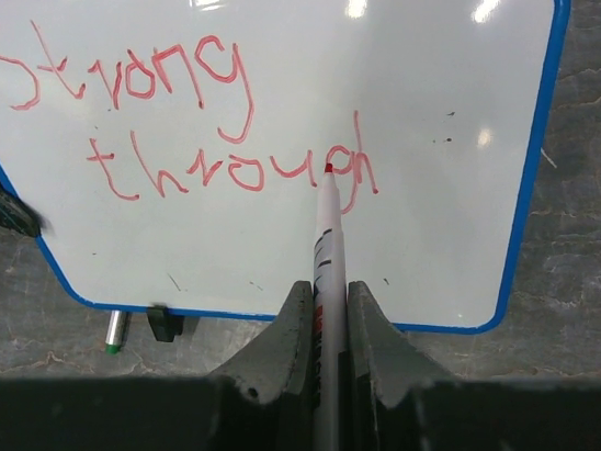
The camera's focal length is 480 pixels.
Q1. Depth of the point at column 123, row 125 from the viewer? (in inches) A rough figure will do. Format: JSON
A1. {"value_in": 10}

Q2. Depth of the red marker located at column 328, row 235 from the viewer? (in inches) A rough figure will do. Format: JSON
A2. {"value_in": 6}

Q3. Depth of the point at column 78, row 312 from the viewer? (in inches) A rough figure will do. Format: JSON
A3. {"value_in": 15}

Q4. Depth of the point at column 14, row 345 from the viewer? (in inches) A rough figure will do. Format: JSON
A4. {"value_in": 16}

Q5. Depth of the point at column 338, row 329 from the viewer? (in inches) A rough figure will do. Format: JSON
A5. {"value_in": 5}

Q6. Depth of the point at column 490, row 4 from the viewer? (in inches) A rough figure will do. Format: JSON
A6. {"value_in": 7}

